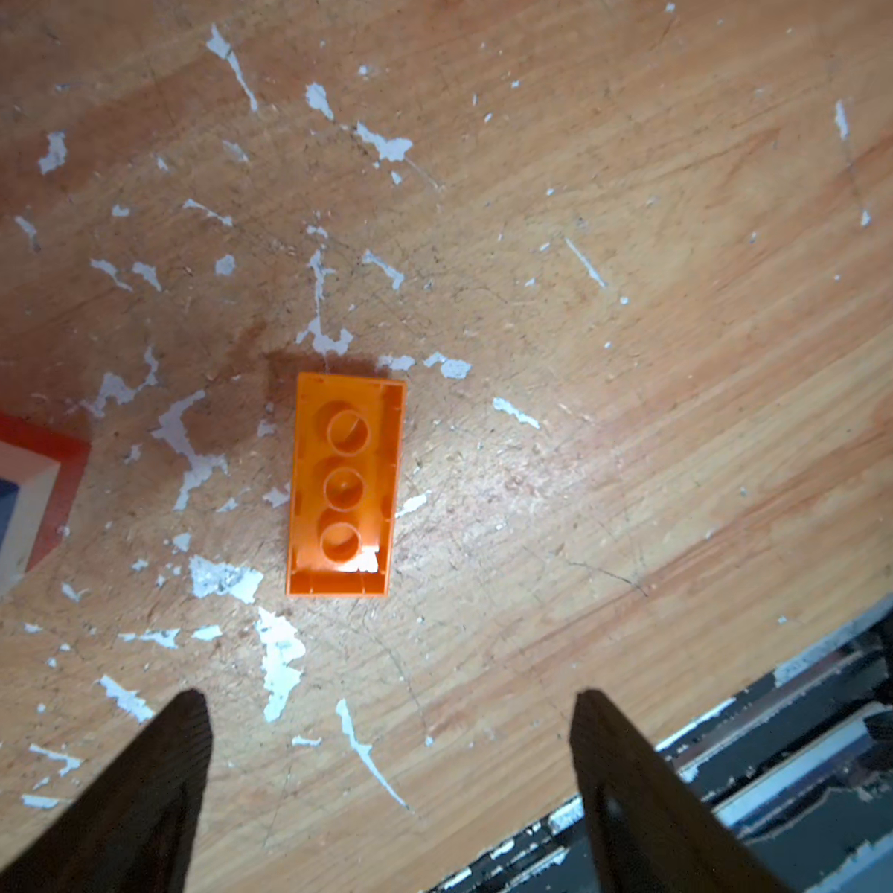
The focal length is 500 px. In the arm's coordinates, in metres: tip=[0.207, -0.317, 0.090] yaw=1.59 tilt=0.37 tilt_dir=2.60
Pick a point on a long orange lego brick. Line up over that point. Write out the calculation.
Long orange lego brick: pixel (340, 481)
Going straight down, the gripper lands at: (347, 572)
Offset right in the picture ≈ -0.001 m
Offset up in the picture ≈ 0.027 m
Picture right, in the arm's axes = (cos(yaw), sin(yaw)) = (cos(1.59), sin(1.59)) = (-0.019, 1.000)
Picture up, in the arm's axes = (-sin(yaw), cos(yaw)) = (-1.000, -0.019)
Move = offset right * picture right + offset up * picture up = -0.001 * (-0.019, 1.000) + 0.027 * (-1.000, -0.019) = (-0.027, -0.002) m
Target = tip + move = (0.207, -0.317) + (-0.027, -0.002) = (0.180, -0.319) m
Distance to move = sqrt((-0.027)^2 + (-0.002)^2) = 0.027 m
Lined up before the move (within 0.02 m)? 0.027 >= 0.02, so no
